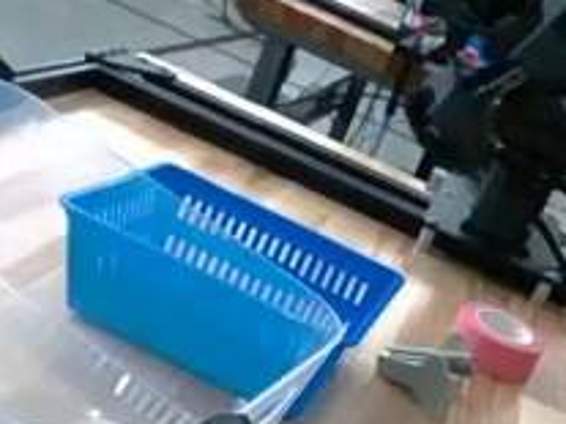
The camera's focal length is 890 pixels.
What depth does the camera see the point at (6,236) at, in cm? Number only.
52.5
What depth does the camera see the point at (9,392) at, in cm? Number only.
40.0
What depth does the camera see the point at (468,91) at, in cm? Number only.
64.9
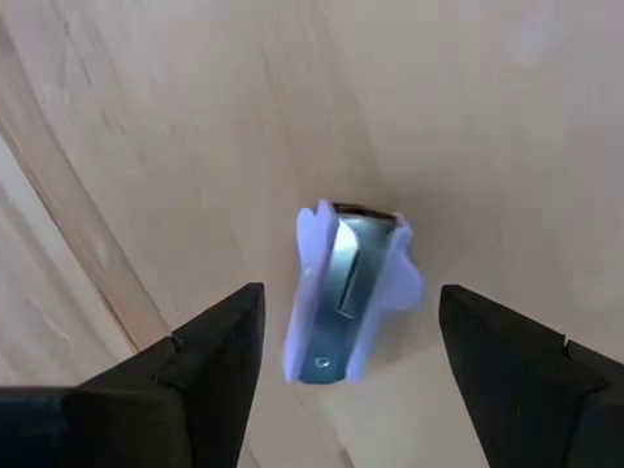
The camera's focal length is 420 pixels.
What depth does the camera see the point at (46,360) at, in cm? Number only.
12.3
What depth does the camera see the point at (56,83) at, in cm? Number only.
10.7
What depth does the camera see the point at (64,346) at, in cm? Number only.
12.3
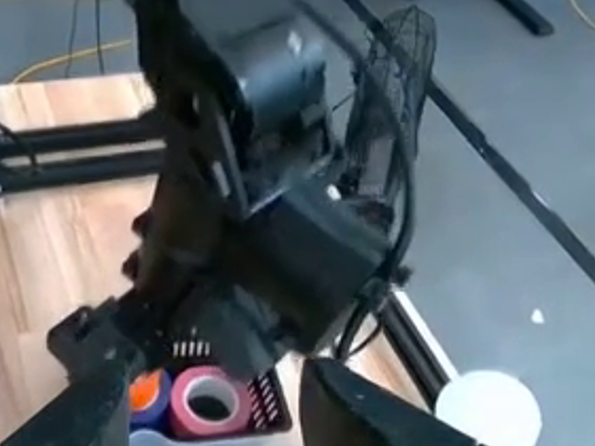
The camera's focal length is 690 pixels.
What depth does the camera see the point at (333,269) at, in cm? Number only.
32.7
What depth does the camera see the point at (26,309) at, in cm? Number only.
56.4
What depth does the camera see the point at (581,307) at, in cm? Number only.
198.9
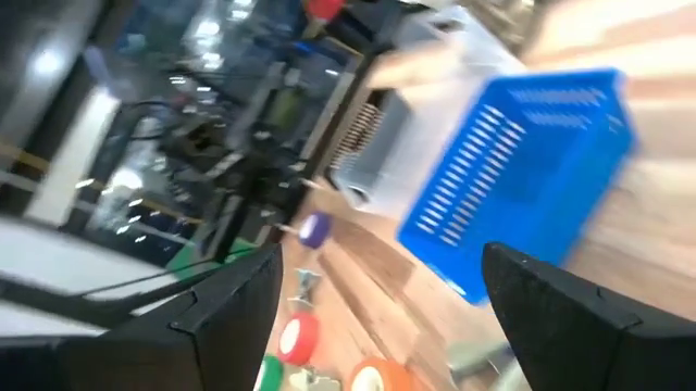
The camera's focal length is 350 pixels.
What depth does the camera see the point at (8,106) at, in cm? Number only.
262.0
What depth does the camera see the point at (619,310) at, in cm? Number only.
6.6
What depth does the camera see the point at (47,238) at, in cm? Number only.
286.2
